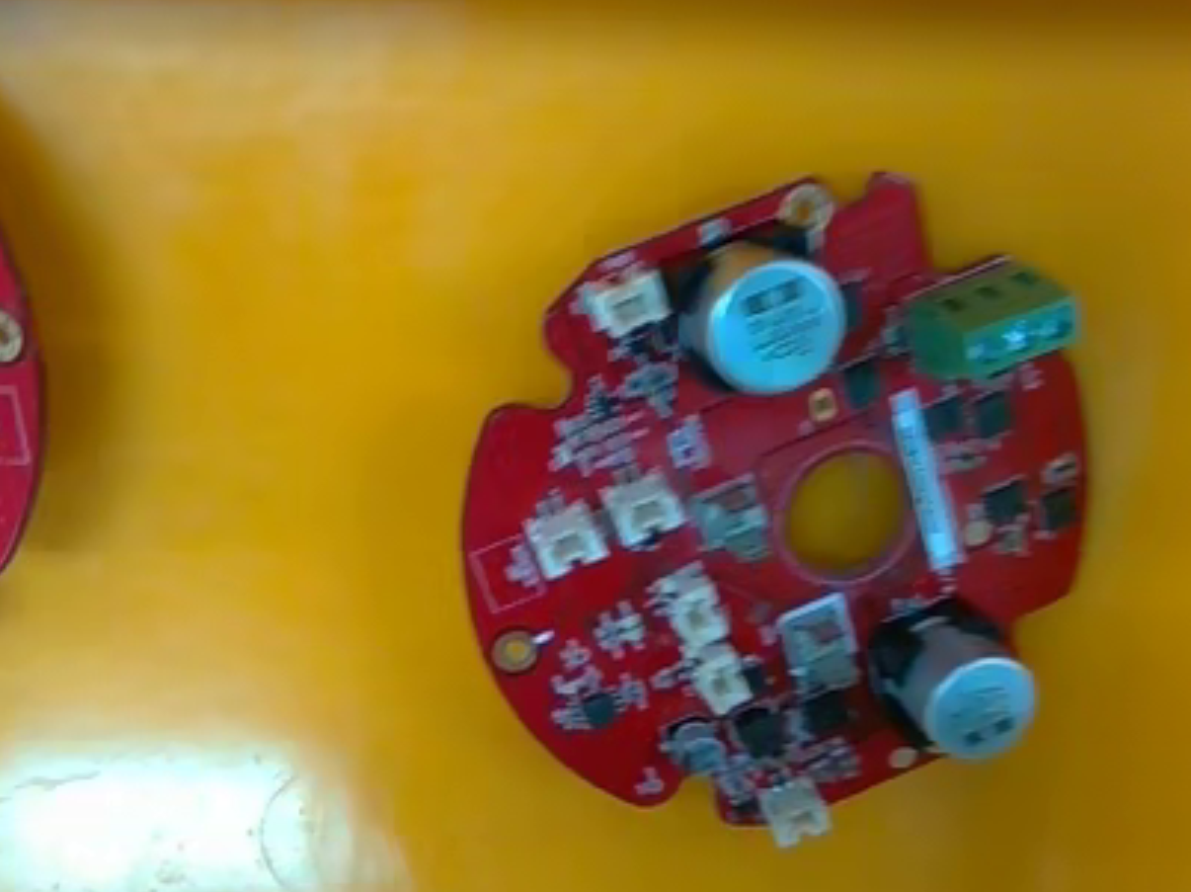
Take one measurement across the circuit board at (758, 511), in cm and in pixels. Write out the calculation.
Real size ~ 8.5 cm
Edge pixels: (563, 759), (947, 273)
Size in pixels = sqrt((947 - 563)**2 + (759 - 273)**2) = 619 px
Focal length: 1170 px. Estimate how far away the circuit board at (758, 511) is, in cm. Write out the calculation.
Depth = focal length * real size / size in pixels = 1170 * 8.5 / 619 = 16.1 cm
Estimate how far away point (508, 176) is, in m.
0.15
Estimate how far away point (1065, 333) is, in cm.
14.4
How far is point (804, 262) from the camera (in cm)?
13.2
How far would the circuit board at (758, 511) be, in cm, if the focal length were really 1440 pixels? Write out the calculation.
Depth = focal length * real size / size in pixels = 1440 * 8.5 / 619 = 19.8 cm
